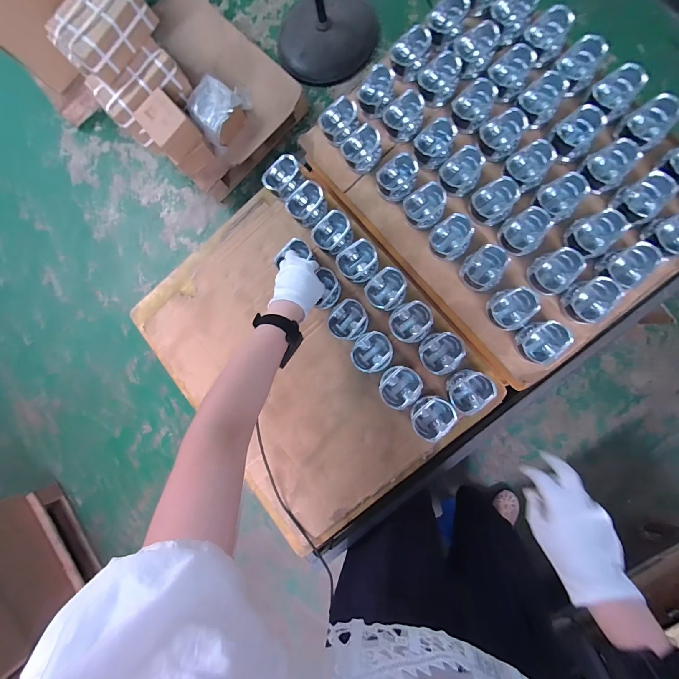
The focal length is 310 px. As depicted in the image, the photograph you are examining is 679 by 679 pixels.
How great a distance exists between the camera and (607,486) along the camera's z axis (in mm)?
1090

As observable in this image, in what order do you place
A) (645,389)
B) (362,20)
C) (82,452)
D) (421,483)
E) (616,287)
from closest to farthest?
(616,287) < (421,483) < (645,389) < (362,20) < (82,452)

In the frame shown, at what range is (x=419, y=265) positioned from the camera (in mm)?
613

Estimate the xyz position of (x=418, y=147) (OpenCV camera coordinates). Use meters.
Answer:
(0.148, -0.359, 0.577)

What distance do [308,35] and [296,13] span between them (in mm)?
132

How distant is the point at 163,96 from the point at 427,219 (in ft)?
3.860

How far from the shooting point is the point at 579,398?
1.201m

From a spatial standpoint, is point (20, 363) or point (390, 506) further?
point (20, 363)

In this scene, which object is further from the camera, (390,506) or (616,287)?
(390,506)

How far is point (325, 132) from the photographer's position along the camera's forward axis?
62.3 cm

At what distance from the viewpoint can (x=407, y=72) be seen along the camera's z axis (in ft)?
1.991

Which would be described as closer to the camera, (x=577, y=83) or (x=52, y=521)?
(x=577, y=83)

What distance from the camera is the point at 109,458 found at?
4.624 ft

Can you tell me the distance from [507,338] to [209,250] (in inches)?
25.16

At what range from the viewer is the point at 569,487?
0.406 meters

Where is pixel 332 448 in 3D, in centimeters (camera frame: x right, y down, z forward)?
(-1.4, 21.3, 60.4)

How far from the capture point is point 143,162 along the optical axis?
1499mm

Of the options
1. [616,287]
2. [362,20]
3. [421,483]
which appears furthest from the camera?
[362,20]

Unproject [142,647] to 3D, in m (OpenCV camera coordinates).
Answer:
(-0.106, 0.167, 0.167)

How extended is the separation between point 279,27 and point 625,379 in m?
2.088

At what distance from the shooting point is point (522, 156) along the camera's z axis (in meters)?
0.541

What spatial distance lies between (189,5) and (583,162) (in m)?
1.774

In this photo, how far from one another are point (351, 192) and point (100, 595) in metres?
0.666
